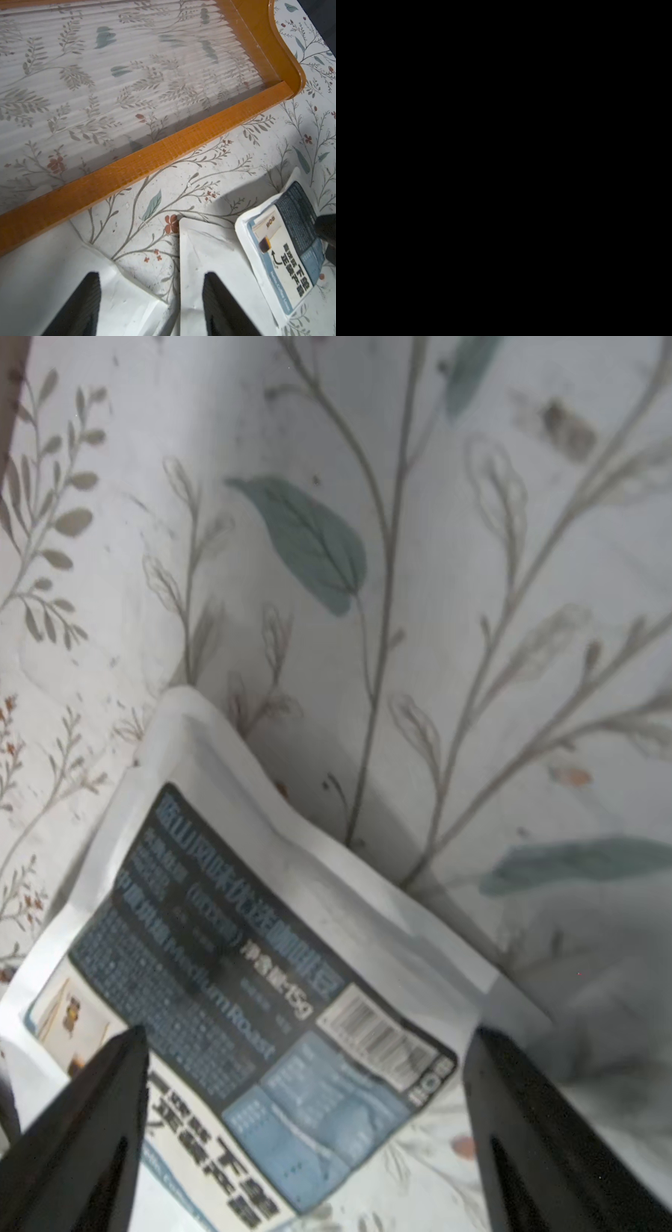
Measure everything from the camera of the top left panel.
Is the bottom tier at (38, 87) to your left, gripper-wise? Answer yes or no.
yes

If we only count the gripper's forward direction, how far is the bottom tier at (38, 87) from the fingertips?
~12.9 cm

